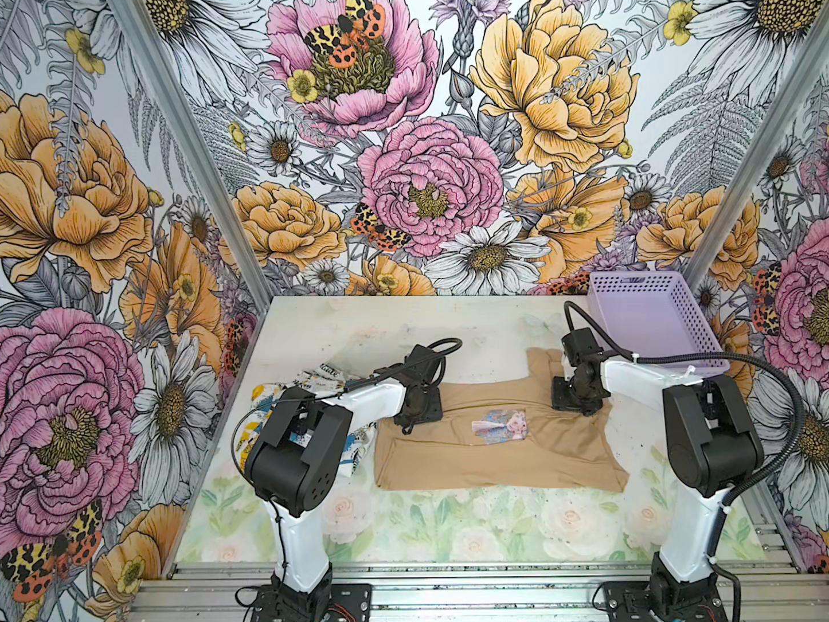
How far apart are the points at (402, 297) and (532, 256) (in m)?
0.392
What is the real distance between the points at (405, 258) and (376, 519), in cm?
65.4
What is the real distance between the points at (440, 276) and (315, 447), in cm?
78.0
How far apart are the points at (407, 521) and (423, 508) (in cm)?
4.0
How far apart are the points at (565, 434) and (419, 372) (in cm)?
38.3
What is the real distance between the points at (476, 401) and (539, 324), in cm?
30.8
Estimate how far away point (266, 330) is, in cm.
117.0
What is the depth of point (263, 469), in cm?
51.4
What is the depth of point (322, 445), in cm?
51.2
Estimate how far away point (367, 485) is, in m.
0.900
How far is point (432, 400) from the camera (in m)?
0.911
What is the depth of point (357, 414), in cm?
58.6
